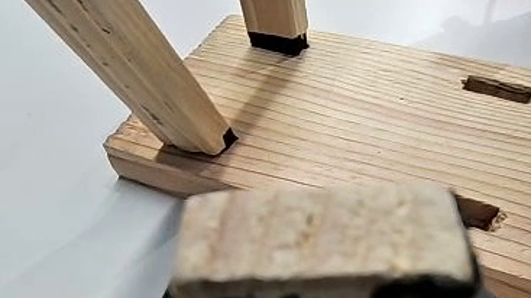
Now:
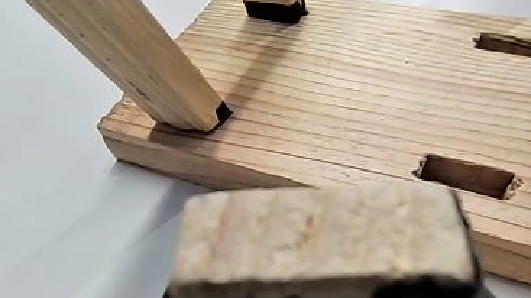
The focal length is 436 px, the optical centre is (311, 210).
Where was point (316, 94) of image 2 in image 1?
[316, 124]
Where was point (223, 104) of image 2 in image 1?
[230, 130]
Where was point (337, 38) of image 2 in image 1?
[337, 72]
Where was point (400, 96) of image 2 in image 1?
[395, 130]
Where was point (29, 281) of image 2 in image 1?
[32, 295]
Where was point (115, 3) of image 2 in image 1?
[140, 36]
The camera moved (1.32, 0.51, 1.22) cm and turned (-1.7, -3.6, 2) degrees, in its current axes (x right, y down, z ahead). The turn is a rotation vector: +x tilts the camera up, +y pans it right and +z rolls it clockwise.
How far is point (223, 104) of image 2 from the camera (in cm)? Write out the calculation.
Same point in image 1: (230, 130)
Lens distortion: small
With the camera's turn undone = (230, 130) rotated by (1.7, 3.6, -2) degrees = (255, 120)
Shift in x = 255 - 223 = 32 px
Pixels from centre = 255 - 311 = -56 px
Depth = (focal length × move right - pixels from centre × move ahead) / shift = (436 × 1.32 - (-56) × 1.22) / 32 = (575.52 - (-68.32)) / 32 = 643.84 / 32 = 20.1 cm
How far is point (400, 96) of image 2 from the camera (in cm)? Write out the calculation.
Same point in image 1: (395, 130)
Lens distortion: small
With the camera's turn undone = (395, 130) rotated by (1.7, 3.6, -2) degrees = (421, 112)
Shift in x = 421 - 400 = 21 px
Pixels from centre = 421 - 311 = 110 px
Depth = (focal length × move right - pixels from centre × move ahead) / shift = (436 × 1.32 - 110 × 1.22) / 21 = (575.52 - 134.2) / 21 = 441.32 / 21 = 21.0 cm
